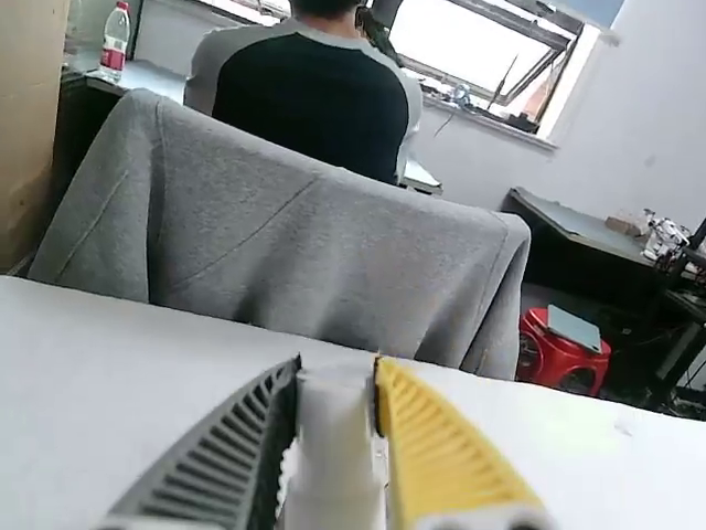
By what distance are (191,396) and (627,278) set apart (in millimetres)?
1860

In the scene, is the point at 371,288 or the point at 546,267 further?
the point at 546,267

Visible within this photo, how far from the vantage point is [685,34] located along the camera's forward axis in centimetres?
197.9

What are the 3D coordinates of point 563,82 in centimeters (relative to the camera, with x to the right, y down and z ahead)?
(85.1, -74.9, 204.9)

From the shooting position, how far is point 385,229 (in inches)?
19.60

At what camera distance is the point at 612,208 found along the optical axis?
222.5cm

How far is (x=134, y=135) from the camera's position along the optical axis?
0.455 meters

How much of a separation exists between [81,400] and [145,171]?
210 millimetres

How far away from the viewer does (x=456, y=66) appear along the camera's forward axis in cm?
205.6

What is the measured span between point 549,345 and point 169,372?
122.4 cm

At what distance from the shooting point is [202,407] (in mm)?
402

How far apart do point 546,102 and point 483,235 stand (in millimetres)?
1840

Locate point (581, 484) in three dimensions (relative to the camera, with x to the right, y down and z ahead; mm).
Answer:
(202, 195, 445)

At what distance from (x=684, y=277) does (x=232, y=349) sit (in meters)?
1.688

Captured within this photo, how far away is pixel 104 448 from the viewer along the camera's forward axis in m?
0.344

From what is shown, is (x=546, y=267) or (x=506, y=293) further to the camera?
(x=546, y=267)

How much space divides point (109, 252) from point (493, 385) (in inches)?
16.72

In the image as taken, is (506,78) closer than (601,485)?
No

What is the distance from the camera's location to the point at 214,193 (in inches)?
18.81

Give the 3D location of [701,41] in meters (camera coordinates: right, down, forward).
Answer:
(1.390, -0.900, 1.986)

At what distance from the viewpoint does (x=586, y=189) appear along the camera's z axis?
220.0cm
